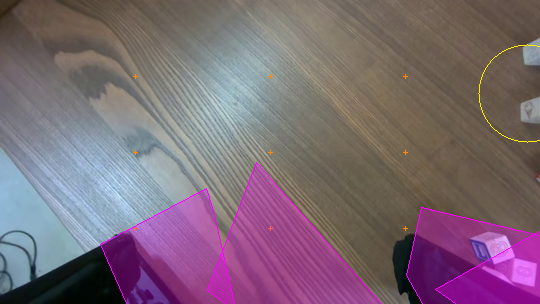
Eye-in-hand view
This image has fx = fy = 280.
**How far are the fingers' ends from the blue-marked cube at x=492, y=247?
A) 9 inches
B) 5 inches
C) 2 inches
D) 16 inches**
D) 16 inches

